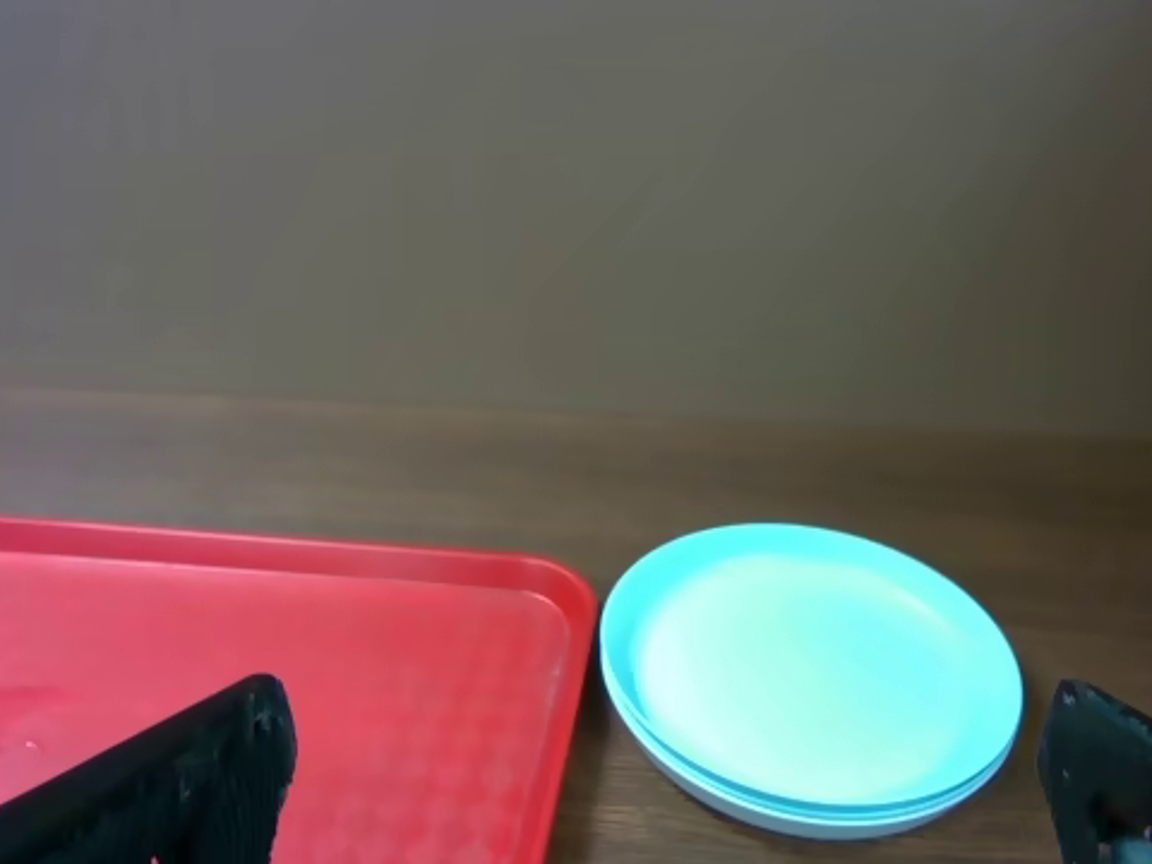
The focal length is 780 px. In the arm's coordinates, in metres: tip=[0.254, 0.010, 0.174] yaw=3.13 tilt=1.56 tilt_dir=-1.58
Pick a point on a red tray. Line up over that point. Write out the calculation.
Red tray: pixel (85, 625)
Going straight down, the gripper lands: below the image
Error right in the image ≈ -0.280 m
Error up in the image ≈ 0.227 m
Image right, in the arm's axes = (cos(yaw), sin(yaw)) = (cos(3.13), sin(3.13)) = (-1.000, 0.012)
Image up, in the arm's axes = (-sin(yaw), cos(yaw)) = (-0.012, -1.000)
Move = error right · image right + error up · image up = -0.280 · (-1.000, 0.012) + 0.227 · (-0.012, -1.000) = (0.277, -0.230) m
New position = tip + move = (0.254, 0.010) + (0.277, -0.230) = (0.531, -0.220) m
Length of the move = √(0.277² + (-0.230)²) = 0.360 m
Already lined up (within 0.02 m)? 0.360 ≥ 0.02, so no
